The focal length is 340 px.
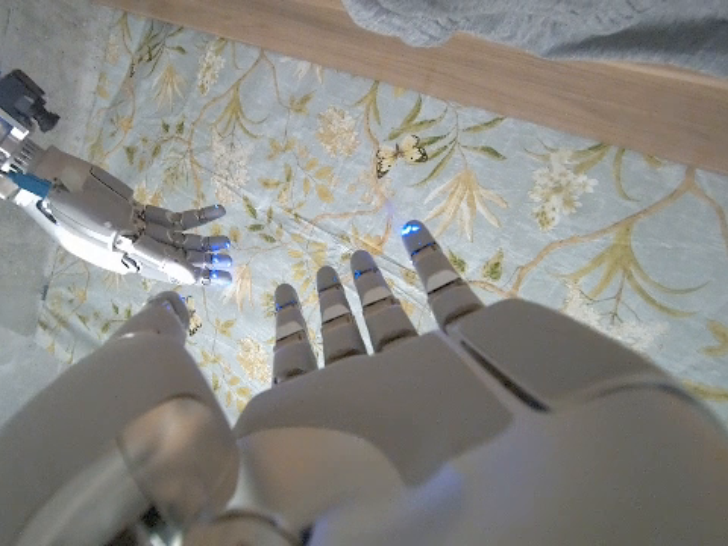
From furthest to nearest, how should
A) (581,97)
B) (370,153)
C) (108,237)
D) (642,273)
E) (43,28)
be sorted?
(43,28), (370,153), (642,273), (581,97), (108,237)

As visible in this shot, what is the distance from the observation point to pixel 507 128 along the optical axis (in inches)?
21.30

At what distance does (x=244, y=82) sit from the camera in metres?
0.657

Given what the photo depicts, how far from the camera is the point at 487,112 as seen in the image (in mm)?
546

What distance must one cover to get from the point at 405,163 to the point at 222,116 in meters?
0.397

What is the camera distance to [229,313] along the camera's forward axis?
66.9 centimetres

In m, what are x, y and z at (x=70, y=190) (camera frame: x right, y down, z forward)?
(-0.247, -0.065, 0.249)

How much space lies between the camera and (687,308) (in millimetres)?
493

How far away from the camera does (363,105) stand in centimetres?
59.5

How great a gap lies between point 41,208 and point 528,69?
1.642ft

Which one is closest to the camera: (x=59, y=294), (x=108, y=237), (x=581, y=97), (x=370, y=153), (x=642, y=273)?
(x=108, y=237)

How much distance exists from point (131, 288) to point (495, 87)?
0.823 m

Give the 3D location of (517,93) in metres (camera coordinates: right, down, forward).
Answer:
(0.188, -0.207, 0.469)

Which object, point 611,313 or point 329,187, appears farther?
point 329,187

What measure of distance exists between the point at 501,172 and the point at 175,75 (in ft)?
2.287

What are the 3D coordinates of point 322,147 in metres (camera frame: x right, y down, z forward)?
(-0.080, -0.209, 0.615)

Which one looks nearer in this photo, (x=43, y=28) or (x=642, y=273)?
(x=642, y=273)

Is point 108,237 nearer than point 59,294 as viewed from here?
Yes

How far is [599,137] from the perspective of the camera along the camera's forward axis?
500mm

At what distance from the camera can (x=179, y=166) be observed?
704mm

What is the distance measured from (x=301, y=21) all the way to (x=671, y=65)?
41.5cm

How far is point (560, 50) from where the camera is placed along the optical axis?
1.087 ft

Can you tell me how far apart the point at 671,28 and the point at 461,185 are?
29.0 cm
